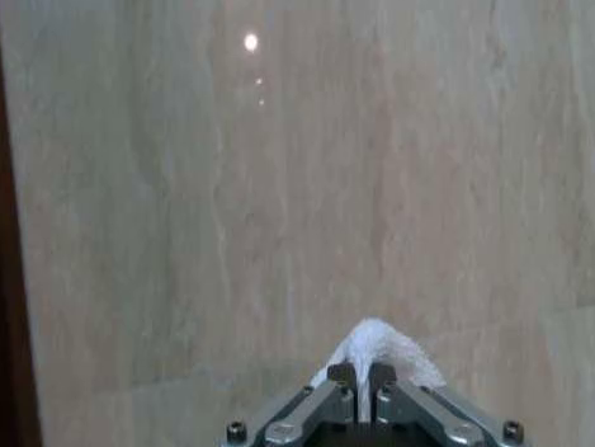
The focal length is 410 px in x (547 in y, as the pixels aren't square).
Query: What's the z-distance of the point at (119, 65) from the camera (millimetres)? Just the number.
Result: 340
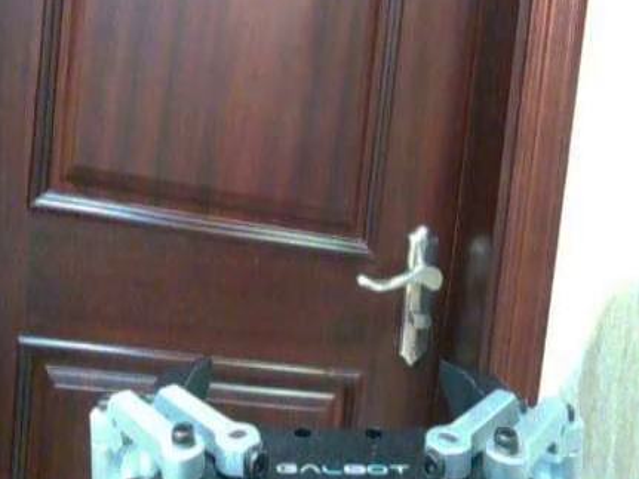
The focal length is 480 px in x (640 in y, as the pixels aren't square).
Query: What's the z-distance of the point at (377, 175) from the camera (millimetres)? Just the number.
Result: 681
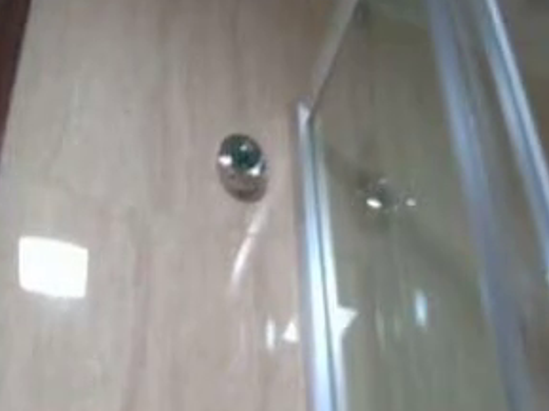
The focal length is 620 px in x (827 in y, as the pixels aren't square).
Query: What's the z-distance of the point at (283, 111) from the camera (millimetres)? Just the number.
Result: 1256
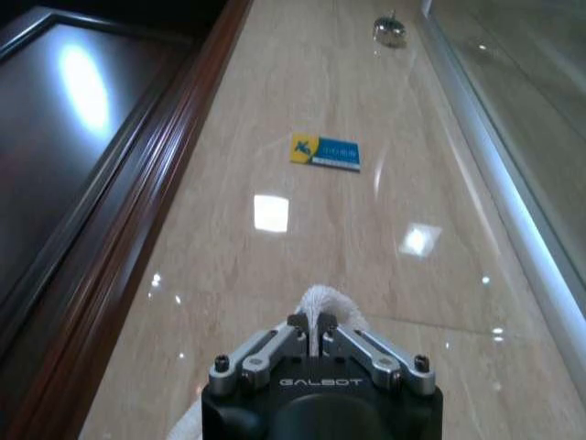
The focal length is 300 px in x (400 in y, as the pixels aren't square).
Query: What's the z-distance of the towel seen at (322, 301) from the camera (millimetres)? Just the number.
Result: 204
